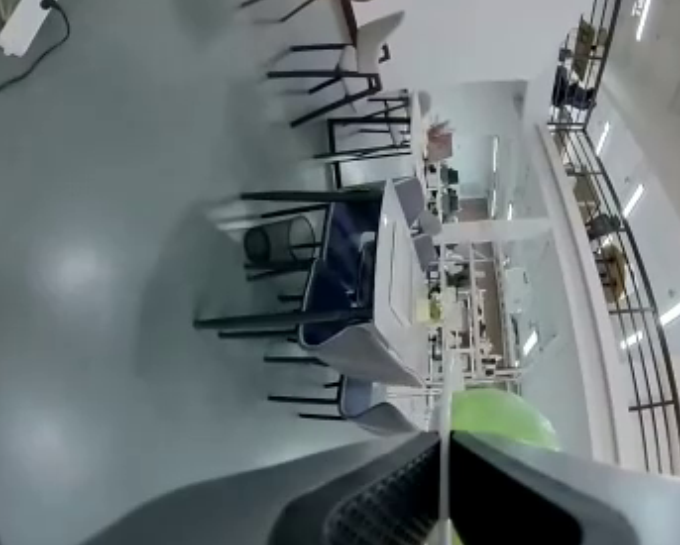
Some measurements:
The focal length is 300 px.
What's the camera's distance to the point at (472, 230)?
(A) 12.7 feet
(B) 6.2 feet
A

I want to know how far the point at (234, 254) is from the camera.
(A) 2.4 feet
(B) 4.8 feet
(C) 9.6 feet
(D) 1.2 feet
B

Give me the range from the camera to the point at (332, 228).
(A) 4.6 feet
(B) 7.4 feet
A

what depth is the point at (567, 66) at
(A) 5.4 feet
(B) 22.1 feet
(C) 2.7 feet
(D) 10.9 feet
D

Taking depth into account, what's the distance between the point at (197, 111) and the point at (472, 230)?
(A) 11.8 feet
(B) 6.0 feet
A

